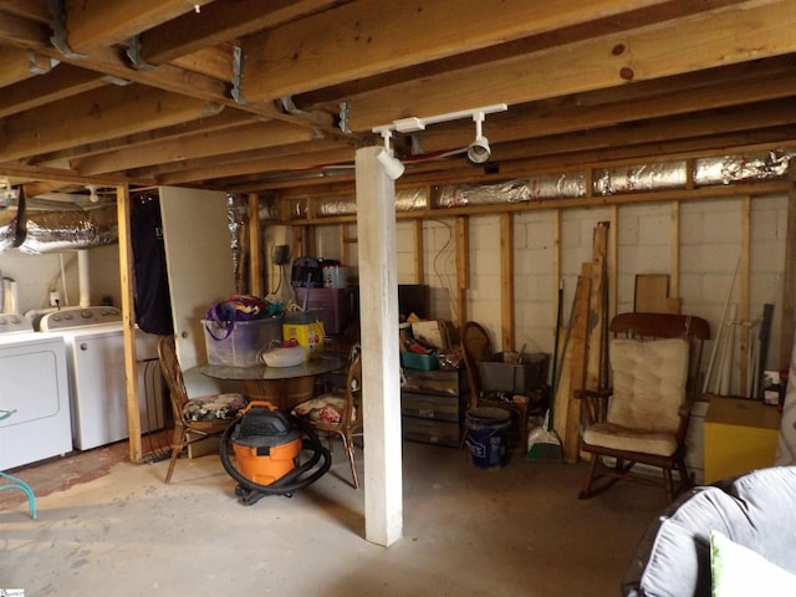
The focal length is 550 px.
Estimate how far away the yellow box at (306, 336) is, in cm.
381.2
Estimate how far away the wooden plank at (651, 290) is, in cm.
366.9
